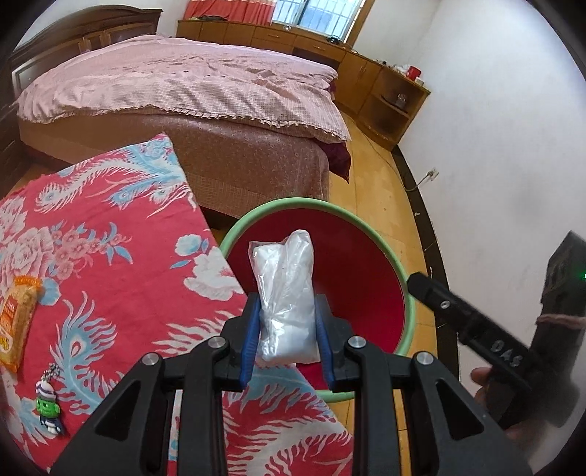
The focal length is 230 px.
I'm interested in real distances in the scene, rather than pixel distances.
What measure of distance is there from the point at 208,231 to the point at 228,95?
540 mm

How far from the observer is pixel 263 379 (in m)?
0.141

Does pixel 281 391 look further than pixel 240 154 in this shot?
No

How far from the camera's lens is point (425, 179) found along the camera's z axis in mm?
1391

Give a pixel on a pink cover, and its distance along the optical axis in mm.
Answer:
(183, 88), 517 mm

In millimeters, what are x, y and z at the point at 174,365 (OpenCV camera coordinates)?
(-42, 45, 65)

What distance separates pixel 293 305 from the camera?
0.106 m

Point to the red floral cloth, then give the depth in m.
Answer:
[110,264], 0.151 m

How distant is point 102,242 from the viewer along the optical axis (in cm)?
15.8

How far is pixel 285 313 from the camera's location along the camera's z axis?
4.06 inches

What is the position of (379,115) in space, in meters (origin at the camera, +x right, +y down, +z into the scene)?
(0.953, -1.370, 2.013)

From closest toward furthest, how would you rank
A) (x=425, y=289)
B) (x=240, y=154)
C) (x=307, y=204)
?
(x=425, y=289), (x=307, y=204), (x=240, y=154)

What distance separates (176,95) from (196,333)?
0.695 meters

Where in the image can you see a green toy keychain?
(48,403)

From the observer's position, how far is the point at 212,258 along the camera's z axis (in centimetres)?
18.9

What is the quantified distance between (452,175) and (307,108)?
43.93 inches

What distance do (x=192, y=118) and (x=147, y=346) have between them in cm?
60.6

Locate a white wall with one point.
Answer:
(494,165)

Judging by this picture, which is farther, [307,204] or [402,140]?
[402,140]

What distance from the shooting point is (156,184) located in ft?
0.712

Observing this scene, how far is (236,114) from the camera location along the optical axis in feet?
1.738

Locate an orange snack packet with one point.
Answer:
[17, 322]
